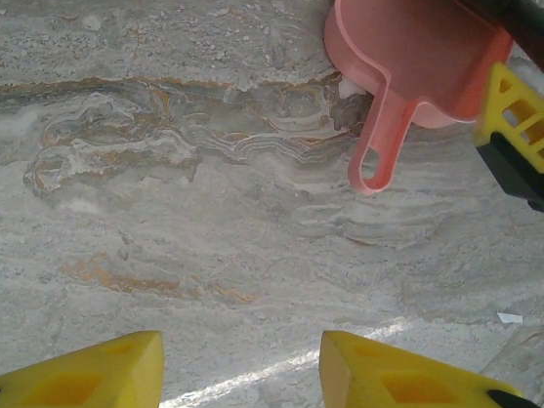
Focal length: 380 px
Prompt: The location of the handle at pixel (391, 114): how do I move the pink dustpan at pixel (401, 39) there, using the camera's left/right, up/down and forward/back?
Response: 13 mm left, then 55 mm down, then 13 mm back

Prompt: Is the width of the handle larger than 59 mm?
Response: no

